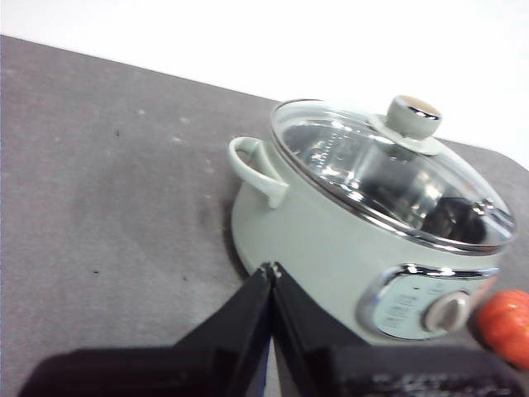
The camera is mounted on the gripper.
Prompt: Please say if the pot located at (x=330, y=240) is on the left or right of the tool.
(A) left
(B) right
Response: B

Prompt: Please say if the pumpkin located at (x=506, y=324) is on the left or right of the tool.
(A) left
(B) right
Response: B

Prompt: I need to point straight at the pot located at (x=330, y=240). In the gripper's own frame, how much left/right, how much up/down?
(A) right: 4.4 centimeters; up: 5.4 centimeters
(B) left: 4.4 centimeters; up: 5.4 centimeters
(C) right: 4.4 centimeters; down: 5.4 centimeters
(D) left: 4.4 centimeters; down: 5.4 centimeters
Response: C

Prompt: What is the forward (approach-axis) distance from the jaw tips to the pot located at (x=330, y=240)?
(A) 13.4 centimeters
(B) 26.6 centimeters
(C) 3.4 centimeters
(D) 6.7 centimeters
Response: A

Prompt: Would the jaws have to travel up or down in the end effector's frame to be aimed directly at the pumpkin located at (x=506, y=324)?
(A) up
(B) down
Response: B

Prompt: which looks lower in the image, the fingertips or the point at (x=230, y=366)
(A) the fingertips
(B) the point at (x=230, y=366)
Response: B

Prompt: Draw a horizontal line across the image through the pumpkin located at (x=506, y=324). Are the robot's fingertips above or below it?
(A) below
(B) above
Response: B

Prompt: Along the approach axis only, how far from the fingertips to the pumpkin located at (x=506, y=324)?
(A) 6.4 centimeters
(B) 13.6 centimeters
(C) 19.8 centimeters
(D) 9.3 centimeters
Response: C

